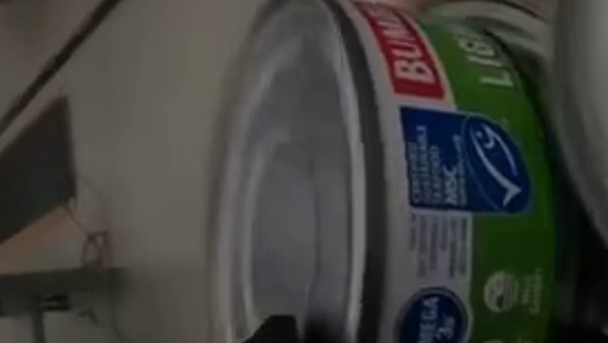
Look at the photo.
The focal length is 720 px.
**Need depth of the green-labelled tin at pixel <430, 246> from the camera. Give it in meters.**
It's 0.089 m away.

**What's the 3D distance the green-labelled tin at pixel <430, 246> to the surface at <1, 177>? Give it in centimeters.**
377.9 cm or so.

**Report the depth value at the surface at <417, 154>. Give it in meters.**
0.091 m.

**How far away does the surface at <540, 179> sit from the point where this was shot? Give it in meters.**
I'd estimate 0.096 m.

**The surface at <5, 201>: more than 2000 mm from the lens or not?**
Yes

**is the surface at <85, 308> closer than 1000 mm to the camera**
No

